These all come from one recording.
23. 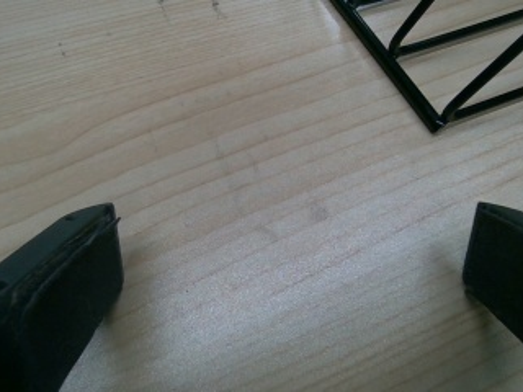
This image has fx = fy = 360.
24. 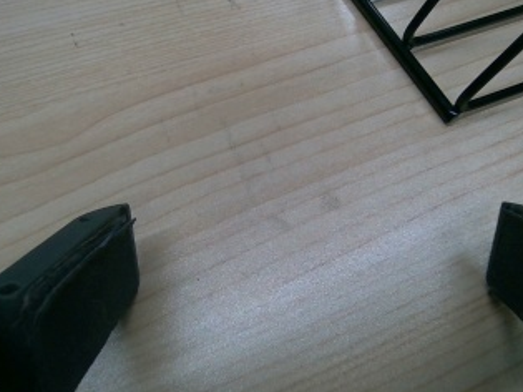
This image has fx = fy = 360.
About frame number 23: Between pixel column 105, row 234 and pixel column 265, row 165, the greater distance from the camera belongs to pixel column 265, row 165.
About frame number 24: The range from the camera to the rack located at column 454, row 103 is 12.0 centimetres.
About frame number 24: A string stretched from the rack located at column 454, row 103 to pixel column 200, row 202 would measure 9.1 centimetres.
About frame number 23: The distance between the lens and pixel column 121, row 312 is 9.3 centimetres.
